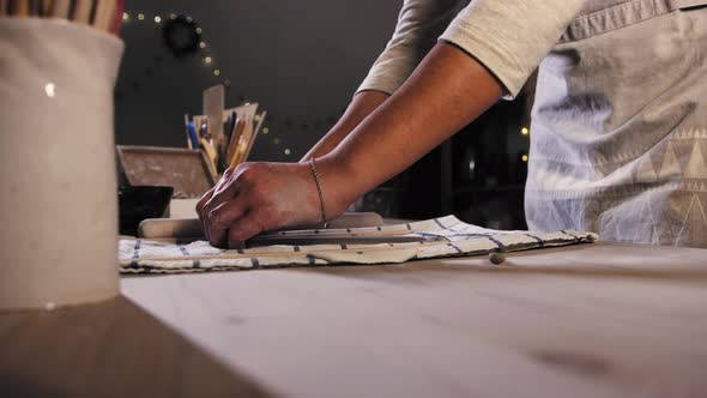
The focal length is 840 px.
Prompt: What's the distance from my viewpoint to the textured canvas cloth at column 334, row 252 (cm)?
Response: Approximately 81.9 cm

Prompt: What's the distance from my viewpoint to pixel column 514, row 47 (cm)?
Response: Approximately 96.0 cm

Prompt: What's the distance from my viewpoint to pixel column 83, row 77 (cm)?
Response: Approximately 61.7 cm

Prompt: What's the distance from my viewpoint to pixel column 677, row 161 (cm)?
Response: Approximately 117.0 cm

